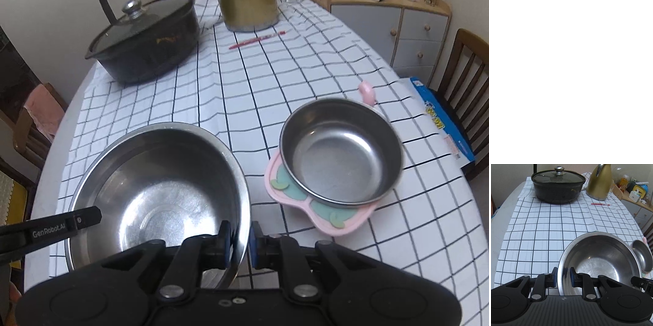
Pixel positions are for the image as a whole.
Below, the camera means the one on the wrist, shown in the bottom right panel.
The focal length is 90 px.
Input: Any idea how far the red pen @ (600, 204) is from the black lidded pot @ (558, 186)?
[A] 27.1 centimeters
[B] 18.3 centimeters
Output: [A]
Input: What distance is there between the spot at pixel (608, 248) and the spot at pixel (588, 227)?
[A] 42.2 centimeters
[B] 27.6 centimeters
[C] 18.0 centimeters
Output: [C]
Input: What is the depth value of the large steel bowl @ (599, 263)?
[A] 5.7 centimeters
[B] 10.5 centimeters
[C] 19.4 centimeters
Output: [C]
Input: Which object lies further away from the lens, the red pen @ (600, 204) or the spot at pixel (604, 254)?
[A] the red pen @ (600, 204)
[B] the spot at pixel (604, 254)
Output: [A]
